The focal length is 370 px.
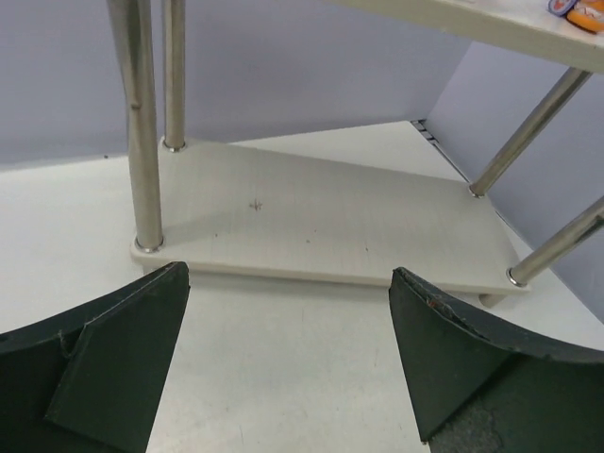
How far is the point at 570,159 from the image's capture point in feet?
2.00

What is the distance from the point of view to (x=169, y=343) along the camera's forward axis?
0.13m

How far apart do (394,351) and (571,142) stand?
468 millimetres

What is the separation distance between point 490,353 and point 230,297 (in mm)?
396

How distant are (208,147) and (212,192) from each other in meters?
0.08

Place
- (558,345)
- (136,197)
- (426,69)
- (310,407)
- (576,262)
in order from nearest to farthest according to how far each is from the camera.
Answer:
1. (558,345)
2. (136,197)
3. (310,407)
4. (576,262)
5. (426,69)

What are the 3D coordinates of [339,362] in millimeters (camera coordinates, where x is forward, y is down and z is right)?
(426, 152, 45)

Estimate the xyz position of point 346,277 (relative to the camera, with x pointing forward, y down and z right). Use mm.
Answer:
(428, 54, 54)

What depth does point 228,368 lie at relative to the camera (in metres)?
0.39

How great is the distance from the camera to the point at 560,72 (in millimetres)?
597

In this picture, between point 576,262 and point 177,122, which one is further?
point 576,262

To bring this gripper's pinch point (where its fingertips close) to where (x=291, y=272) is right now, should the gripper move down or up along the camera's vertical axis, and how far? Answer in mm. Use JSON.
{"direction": "down", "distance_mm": 29}

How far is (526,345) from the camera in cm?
7.2

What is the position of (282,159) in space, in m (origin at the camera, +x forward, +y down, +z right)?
(0.525, -0.100, -0.024)

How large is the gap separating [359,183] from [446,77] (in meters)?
0.42

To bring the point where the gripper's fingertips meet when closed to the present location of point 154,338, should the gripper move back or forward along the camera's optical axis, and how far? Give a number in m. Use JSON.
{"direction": "back", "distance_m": 0.034}

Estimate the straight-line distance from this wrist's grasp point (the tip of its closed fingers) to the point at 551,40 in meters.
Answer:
0.22

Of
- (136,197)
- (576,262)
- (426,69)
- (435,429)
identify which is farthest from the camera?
(426,69)

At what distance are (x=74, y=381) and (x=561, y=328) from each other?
0.64 metres

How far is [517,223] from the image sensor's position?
2.328ft

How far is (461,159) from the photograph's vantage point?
79.5cm

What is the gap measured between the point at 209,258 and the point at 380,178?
28.7 centimetres

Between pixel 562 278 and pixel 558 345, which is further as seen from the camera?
pixel 562 278

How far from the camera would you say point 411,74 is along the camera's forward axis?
2.375ft

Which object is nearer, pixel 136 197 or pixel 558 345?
pixel 558 345

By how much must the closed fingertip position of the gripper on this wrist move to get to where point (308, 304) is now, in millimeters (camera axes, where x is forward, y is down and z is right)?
(315, 75, 15)

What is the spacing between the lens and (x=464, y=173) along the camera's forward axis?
2.560ft
